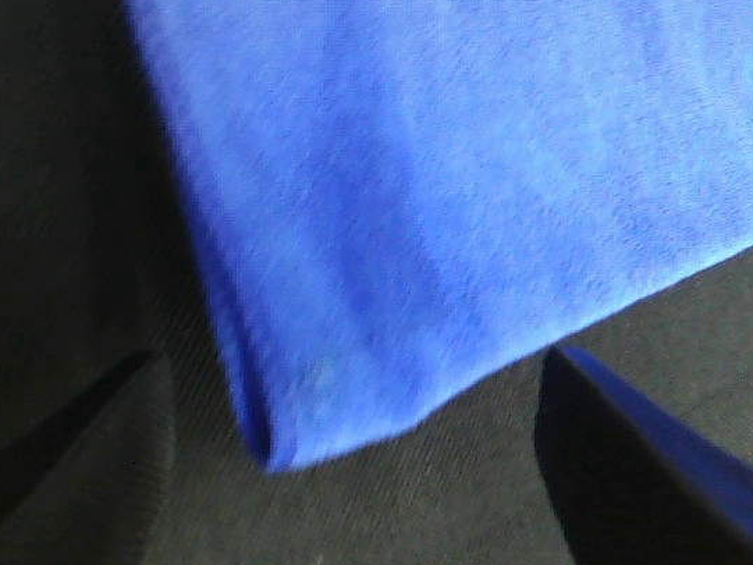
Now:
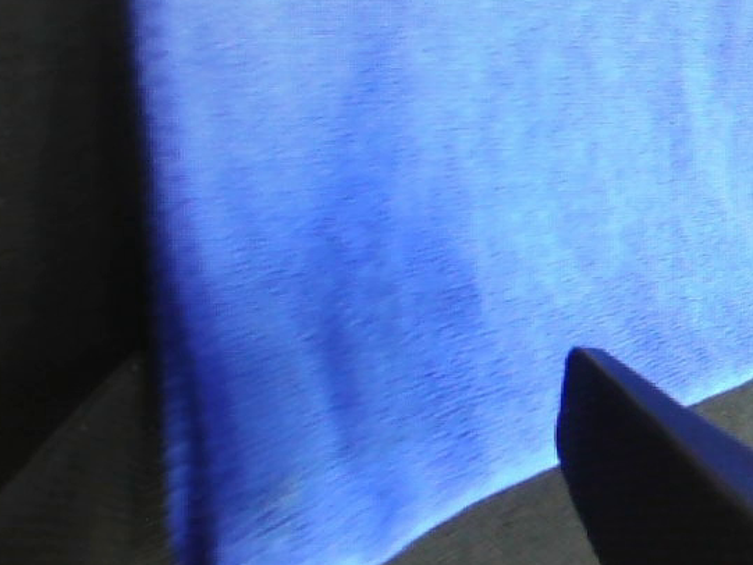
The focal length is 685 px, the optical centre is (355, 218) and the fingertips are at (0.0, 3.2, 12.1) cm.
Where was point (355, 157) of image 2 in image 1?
[342, 96]
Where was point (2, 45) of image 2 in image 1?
[18, 43]
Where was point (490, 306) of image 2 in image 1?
[484, 209]
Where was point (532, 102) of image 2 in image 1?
[500, 22]
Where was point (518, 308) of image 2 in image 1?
[509, 208]
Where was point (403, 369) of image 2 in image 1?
[411, 268]
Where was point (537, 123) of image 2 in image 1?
[508, 41]
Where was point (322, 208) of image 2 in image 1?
[319, 142]
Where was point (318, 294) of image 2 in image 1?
[326, 214]
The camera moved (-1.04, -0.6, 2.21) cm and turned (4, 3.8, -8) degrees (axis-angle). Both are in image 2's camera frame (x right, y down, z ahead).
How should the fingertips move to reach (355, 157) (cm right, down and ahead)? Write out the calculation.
Same point in image 1: (342, 96)
Lens distortion: small
Corrected for the turn = (342, 96) rotated by (-4, -3.8, 8) degrees = (311, 141)
Disparity in x = 311 - 355 = -44 px
Pixels from centre = 311 - 355 = -44 px
Depth = (focal length * move right - pixels from centre * move ahead) / disparity = (685 * (-1.04) - (-44) * 2.21) / (-44) = (-712.4 - (-97.24)) / (-44) = -615.16 / (-44) = 14.0 cm
Right of the camera = (x - centre x) * depth / focal length = (355 - 355) * 14.0 / 685 = 0.0 cm
Down from the camera = (y - centre y) * depth / focal length = (157 - 218) * 14.0 / 685 = -1.2 cm
From the fingertips = (right, down, depth) - fingertips = (0.0, -1.2, 14.0) - (0.0, 3.2, 12.1) = (0.0, -4.4, 1.9) cm
Would the fingertips close on that exact spot? no
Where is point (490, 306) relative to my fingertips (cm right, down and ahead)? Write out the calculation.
Same point in image 1: (484, 209)
Lens distortion: small
Corrected for the turn = (484, 209) rotated by (-4, -3.8, 8) degrees = (435, 271)
Disparity in x = 435 - 490 = -55 px
Pixels from centre = 435 - 355 = 80 px
Depth = (focal length * move right - pixels from centre * move ahead) / disparity = (685 * (-1.04) - 80 * 2.21) / (-55) = (-712.4 - 176.8) / (-55) = -889.2 / (-55) = 16.2 cm
Right of the camera = (x - centre x) * depth / focal length = (490 - 355) * 16.2 / 685 = 3.2 cm
Down from the camera = (y - centre y) * depth / focal length = (306 - 218) * 16.2 / 685 = 2.1 cm
From the fingertips = (right, down, depth) - fingertips = (3.2, 2.1, 16.2) - (0.0, 3.2, 12.1) = (3.2, -1.1, 4.1) cm
Would the fingertips close on that exact spot? no
